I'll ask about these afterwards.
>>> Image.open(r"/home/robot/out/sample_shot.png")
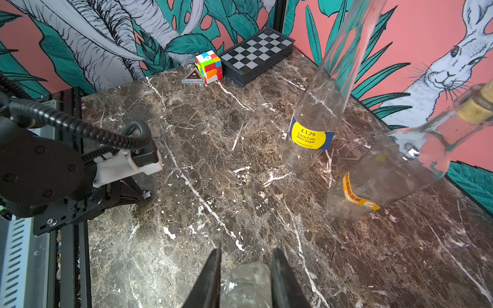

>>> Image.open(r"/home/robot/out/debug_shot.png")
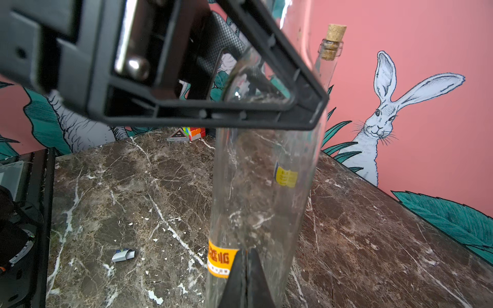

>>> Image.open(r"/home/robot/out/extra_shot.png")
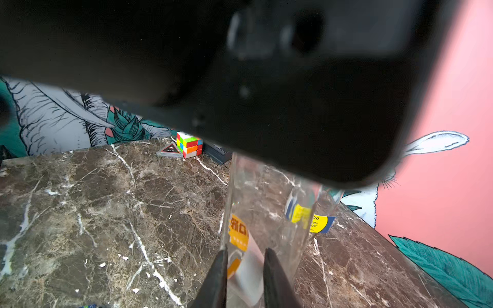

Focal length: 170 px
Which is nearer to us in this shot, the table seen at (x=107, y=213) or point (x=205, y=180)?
The table seen at (x=107, y=213).

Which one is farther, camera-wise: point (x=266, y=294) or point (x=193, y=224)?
Point (x=193, y=224).

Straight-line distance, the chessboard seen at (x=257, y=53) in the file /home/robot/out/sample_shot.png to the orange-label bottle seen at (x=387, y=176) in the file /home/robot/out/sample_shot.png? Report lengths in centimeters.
49.4 centimeters.

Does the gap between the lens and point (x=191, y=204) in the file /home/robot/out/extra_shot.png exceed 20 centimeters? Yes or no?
Yes.

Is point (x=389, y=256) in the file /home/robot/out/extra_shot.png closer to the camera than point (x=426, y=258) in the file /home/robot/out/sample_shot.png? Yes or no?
No.

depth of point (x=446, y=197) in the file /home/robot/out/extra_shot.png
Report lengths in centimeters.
39.5 centimeters.

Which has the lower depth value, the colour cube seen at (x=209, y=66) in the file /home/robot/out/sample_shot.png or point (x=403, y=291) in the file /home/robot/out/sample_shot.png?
Point (x=403, y=291) in the file /home/robot/out/sample_shot.png.

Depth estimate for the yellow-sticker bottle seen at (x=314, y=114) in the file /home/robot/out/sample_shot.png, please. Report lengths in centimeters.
25.4 centimeters.

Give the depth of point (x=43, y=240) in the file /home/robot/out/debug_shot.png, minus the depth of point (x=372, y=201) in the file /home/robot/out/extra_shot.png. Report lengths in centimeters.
-18.0 centimeters.

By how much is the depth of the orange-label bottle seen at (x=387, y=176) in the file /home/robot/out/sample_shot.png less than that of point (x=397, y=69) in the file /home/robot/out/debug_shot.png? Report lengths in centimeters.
20.7 centimeters.

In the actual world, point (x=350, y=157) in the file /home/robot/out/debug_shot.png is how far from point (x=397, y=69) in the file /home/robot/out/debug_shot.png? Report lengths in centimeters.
24.7 centimeters.

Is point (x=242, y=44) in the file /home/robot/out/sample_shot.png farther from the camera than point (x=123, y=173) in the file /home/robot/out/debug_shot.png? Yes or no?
Yes.

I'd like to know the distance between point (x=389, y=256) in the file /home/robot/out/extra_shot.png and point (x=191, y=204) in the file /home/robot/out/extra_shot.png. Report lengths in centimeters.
49.6 centimeters.

